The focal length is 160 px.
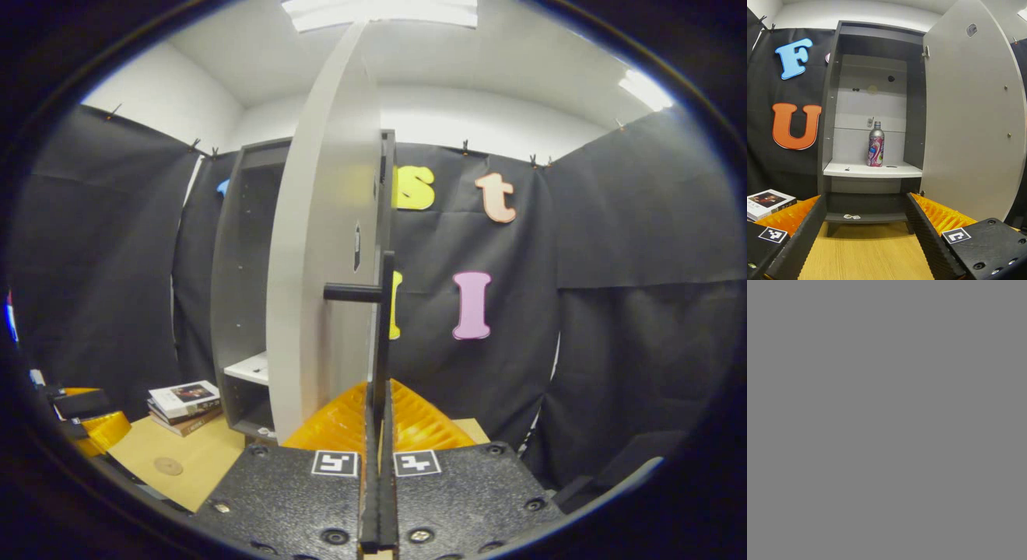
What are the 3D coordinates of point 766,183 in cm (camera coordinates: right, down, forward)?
(-68.5, 31.0, 72.3)

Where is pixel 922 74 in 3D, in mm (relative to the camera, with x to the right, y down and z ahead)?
(145, -289, 581)

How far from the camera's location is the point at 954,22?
0.316 meters

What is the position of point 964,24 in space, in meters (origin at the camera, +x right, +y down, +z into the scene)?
(0.215, -0.329, 0.280)

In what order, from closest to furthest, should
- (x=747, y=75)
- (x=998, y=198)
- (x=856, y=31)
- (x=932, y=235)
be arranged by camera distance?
(x=932, y=235) → (x=998, y=198) → (x=856, y=31) → (x=747, y=75)

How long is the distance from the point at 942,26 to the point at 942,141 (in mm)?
425

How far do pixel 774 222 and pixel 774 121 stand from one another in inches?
35.05

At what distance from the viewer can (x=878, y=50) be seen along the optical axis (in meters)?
0.645

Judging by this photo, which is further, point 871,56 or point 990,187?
point 871,56

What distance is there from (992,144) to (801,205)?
31.0 centimetres

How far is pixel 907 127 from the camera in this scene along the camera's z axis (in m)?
0.747

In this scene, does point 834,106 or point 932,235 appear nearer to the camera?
point 932,235

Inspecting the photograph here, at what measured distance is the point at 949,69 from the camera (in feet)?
1.276

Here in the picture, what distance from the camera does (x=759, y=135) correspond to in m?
0.707

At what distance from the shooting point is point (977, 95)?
0.973ft

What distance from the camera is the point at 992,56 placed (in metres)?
0.229

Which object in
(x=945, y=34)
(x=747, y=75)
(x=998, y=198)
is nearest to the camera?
(x=998, y=198)

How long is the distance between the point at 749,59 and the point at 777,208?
1.001 meters

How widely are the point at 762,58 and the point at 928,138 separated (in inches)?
44.53

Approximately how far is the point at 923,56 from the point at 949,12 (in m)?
0.239

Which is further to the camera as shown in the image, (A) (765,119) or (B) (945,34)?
(A) (765,119)

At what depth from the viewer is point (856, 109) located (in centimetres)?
72.4

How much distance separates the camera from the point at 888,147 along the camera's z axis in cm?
76.4
